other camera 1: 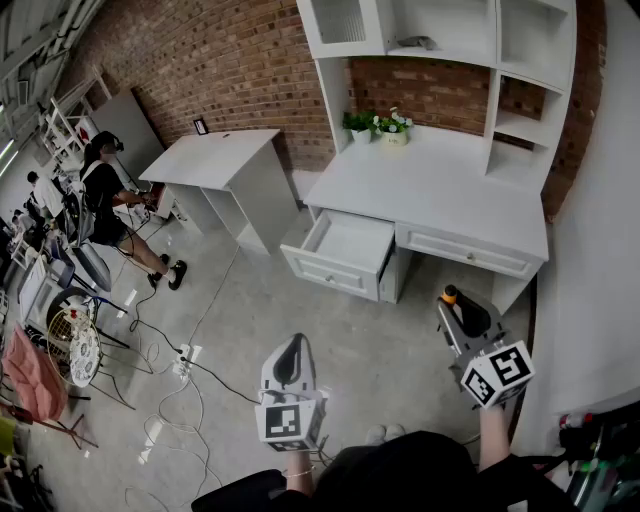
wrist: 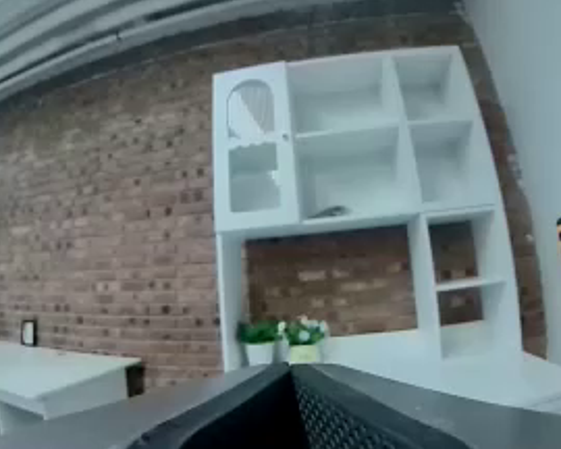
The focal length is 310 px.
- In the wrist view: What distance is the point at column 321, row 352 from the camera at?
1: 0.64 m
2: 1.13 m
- 2
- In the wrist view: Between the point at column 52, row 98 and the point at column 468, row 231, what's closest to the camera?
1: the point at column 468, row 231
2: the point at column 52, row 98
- 1
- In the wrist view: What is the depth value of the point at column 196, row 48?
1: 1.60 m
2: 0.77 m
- 1
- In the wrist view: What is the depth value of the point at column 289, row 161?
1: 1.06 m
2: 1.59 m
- 1
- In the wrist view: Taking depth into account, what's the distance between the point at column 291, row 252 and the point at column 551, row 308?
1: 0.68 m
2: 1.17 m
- 2
